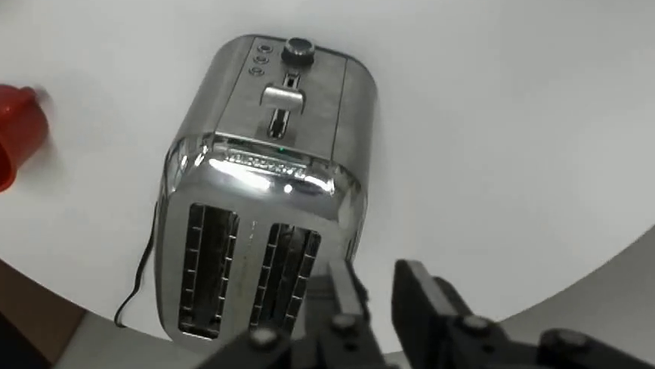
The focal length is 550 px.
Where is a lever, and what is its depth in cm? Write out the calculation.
Position in the image: (282, 99)
Edges: (261, 94), (303, 102)
Size in the image = sqrt((303 - 261)**2 + (102 - 94)**2) = 43 px
Real size ~ 3.0 cm
Distance from the camera = focal length * real size / size in the image = 550 * 3.0 / 43 = 38.4 cm
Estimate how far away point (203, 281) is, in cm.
42.2
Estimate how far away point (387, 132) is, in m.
0.523
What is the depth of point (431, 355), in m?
0.144
